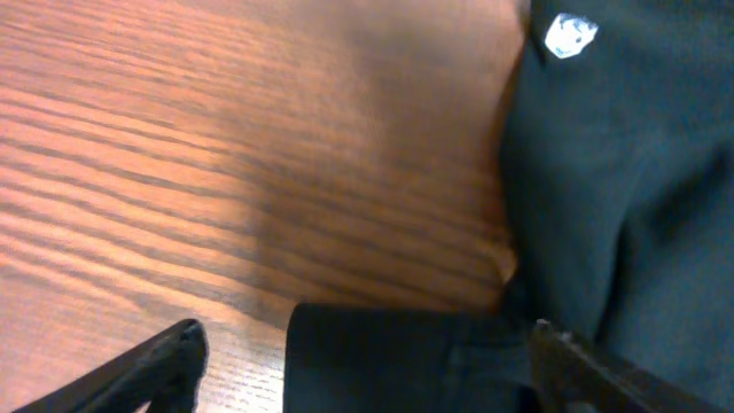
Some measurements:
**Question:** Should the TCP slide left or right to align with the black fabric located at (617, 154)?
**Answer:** Right.

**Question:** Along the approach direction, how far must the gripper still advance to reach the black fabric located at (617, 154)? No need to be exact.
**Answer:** 9 cm.

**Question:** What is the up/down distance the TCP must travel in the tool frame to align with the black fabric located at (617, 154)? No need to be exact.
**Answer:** 2 cm up.

